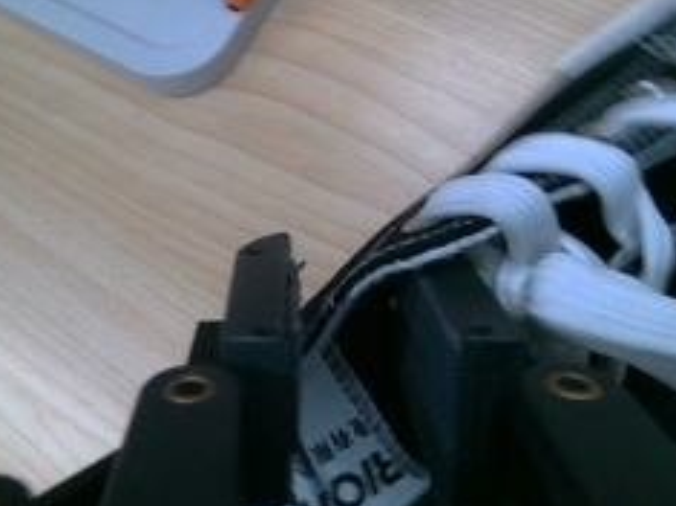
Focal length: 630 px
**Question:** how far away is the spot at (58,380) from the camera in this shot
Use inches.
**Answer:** 6.9 inches

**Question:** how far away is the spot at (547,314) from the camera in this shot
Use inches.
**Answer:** 3.7 inches

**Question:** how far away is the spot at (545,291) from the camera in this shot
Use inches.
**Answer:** 3.7 inches

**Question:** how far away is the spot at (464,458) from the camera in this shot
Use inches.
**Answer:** 3.1 inches

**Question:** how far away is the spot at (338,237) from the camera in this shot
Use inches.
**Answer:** 7.1 inches

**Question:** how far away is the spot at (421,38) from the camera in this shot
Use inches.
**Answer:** 7.6 inches

